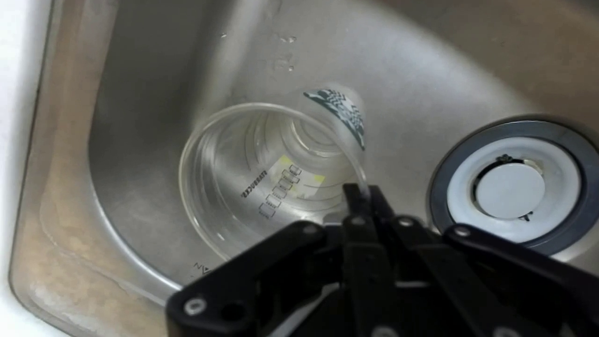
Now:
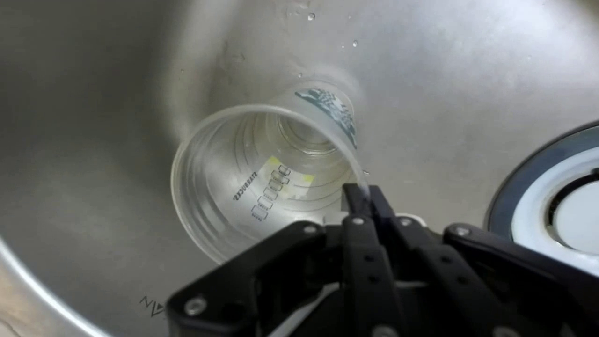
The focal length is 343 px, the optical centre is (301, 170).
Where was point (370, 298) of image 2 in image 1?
on the gripper
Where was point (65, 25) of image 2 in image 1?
[141, 91]
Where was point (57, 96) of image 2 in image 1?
[134, 134]
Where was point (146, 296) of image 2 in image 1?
[197, 262]
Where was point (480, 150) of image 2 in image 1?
[416, 150]
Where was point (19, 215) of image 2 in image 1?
[118, 210]
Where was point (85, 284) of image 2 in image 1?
[158, 254]
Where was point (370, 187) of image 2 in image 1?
on the gripper
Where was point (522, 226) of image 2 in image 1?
[455, 204]
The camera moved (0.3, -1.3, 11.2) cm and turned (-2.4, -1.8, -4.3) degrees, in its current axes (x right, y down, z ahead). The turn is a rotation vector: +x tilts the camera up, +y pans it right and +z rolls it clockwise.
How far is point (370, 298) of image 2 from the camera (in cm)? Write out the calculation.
Match in image 1: it moves with the camera, so can't triangulate
Depth ≈ 8.0 cm
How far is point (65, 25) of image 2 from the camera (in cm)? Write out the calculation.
Match in image 1: (141, 91)
Lens distortion: small
Corrected for the turn = (141, 91) rotated by (2.4, 1.8, 4.3) degrees = (159, 66)
Shift in x = 159 − 65 = 94 px
Pixels from centre = 159 − 301 = -142 px
Depth = (focal length × move right − pixels from centre × move ahead) / shift = (343 × 0.3 − (-142) × 11.2) / 94 = (102.9 − (-1590.4)) / 94 = 1693.3 / 94 = 18.0 cm
